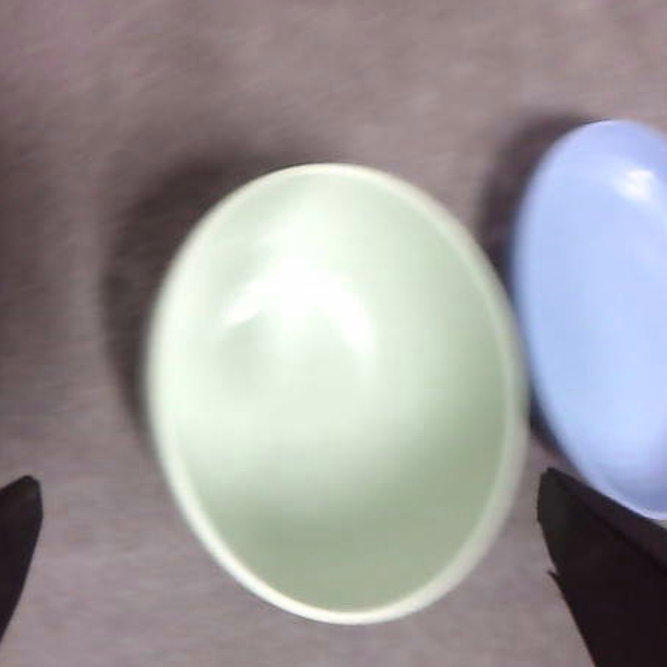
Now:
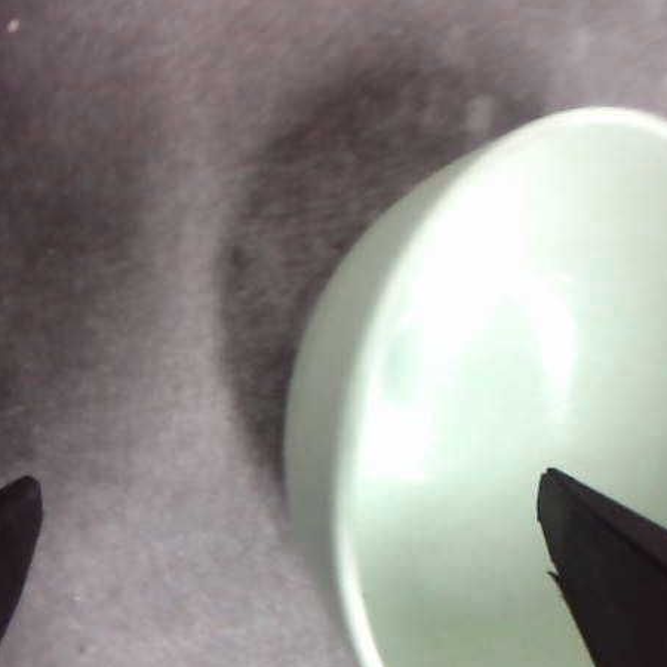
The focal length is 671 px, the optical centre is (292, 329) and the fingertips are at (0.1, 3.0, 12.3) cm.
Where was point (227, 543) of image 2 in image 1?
[121, 486]
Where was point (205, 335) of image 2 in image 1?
[93, 335]
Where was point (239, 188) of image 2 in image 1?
[112, 237]
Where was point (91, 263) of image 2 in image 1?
[8, 286]
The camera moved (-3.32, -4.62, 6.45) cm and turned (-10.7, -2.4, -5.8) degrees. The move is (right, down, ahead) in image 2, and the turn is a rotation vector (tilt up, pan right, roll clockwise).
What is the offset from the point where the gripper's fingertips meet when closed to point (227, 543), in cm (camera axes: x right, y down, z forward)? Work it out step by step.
Same point in image 1: (121, 486)
Lens distortion: small
Corrected for the turn = (121, 486) rotated by (10.7, 2.4, 5.8) degrees = (146, 341)
Parallax in y = 341 − 543 = -202 px
Pixels from centre = 341 − 329 = 12 px
Depth = (focal length × move down − pixels from centre × move ahead) ÷ parallax = (671 × (-4.62) − 12 × 6.45) ÷ (-202) = (-3100.02 − 77.4) ÷ (-202) = -3177.42 ÷ (-202) = 15.7 cm
Right of the camera = (x − centre x) × depth ÷ focal length = (227 − 292) × 15.7 ÷ 671 = -1.5 cm
Down from the camera = (y − centre y) × depth ÷ focal length = (543 − 329) × 15.7 ÷ 671 = 5.0 cm
From the fingertips = (right, down, depth) − fingertips = (-1.5, 5.0, 15.7) − (0.1, 3.0, 12.3) = (-1.6, 2.0, 3.4) cm
Between the fingers? no
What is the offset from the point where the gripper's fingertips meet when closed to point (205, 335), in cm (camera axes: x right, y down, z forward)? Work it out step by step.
Same point in image 1: (93, 335)
Lens distortion: small
Corrected for the turn = (93, 335) rotated by (10.7, 2.4, 5.8) degrees = (127, 190)
Parallax in y = 190 − 335 = -145 px
Pixels from centre = 190 − 329 = -139 px
Depth = (focal length × move down − pixels from centre × move ahead) ÷ parallax = (671 × (-4.62) − (-139) × 6.45) ÷ (-145) = (-3100.02 − (-896.55)) ÷ (-145) = -2203.47 ÷ (-145) = 15.2 cm
Right of the camera = (x − centre x) × depth ÷ focal length = (205 − 292) × 15.2 ÷ 671 = -2.0 cm
Down from the camera = (y − centre y) × depth ÷ focal length = (335 − 329) × 15.2 ÷ 671 = 0.1 cm
From the fingertips = (right, down, depth) − fingertips = (-2.0, 0.1, 15.2) − (0.1, 3.0, 12.3) = (-2.1, -2.9, 2.9) cm
Between the fingers? no
